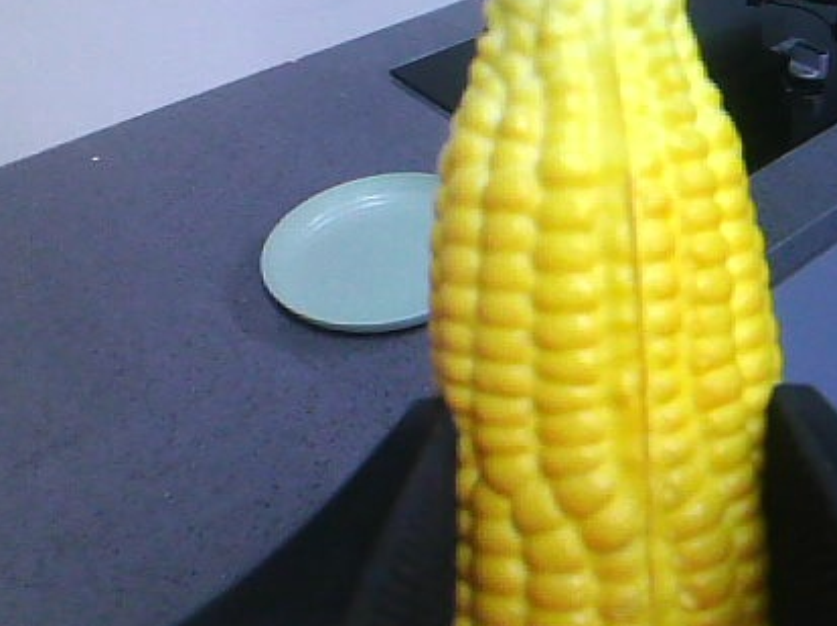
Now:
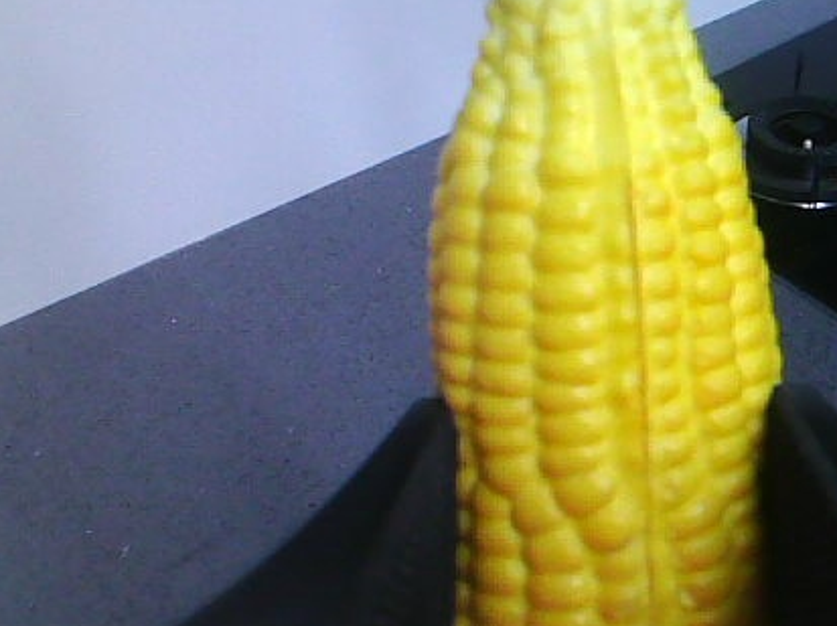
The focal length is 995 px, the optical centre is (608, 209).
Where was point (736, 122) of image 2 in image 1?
hidden
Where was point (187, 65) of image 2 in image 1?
out of view
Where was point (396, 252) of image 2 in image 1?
[205, 152]
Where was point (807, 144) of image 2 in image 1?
hidden
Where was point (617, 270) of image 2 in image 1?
moved
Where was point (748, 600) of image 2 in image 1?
moved
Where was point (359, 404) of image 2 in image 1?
[148, 264]
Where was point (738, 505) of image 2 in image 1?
moved
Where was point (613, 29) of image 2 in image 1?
moved
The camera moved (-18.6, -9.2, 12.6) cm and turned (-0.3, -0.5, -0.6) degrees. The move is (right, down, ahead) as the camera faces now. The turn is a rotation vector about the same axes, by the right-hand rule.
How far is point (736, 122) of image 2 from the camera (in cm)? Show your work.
Same point in image 1: hidden, so can't triangulate
Depth ≈ 89.6 cm
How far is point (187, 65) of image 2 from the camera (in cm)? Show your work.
Same point in image 1: out of view, so can't triangulate
Depth ≈ 72.5 cm
